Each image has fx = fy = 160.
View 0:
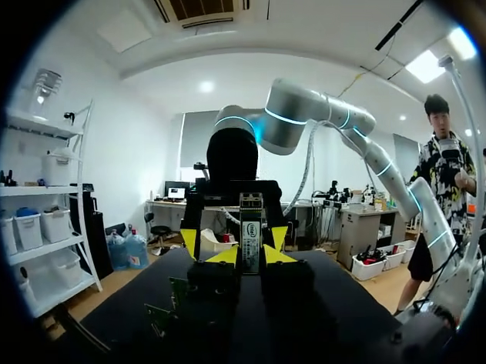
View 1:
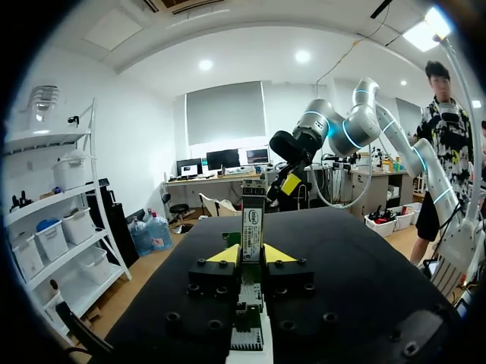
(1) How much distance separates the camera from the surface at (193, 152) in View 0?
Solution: 3.18 m.
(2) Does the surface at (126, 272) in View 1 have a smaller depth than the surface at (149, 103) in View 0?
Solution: Yes.
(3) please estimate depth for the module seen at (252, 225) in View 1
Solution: 0.11 m.
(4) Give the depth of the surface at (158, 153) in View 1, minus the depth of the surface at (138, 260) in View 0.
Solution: 1.07 m.
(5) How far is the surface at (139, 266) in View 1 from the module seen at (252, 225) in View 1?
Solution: 1.93 m.
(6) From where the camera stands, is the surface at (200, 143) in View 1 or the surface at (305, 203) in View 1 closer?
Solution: The surface at (305, 203) in View 1.
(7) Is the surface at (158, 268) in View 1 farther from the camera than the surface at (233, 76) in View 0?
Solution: No.
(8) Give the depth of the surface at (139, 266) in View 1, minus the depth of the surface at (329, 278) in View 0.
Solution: 0.90 m.
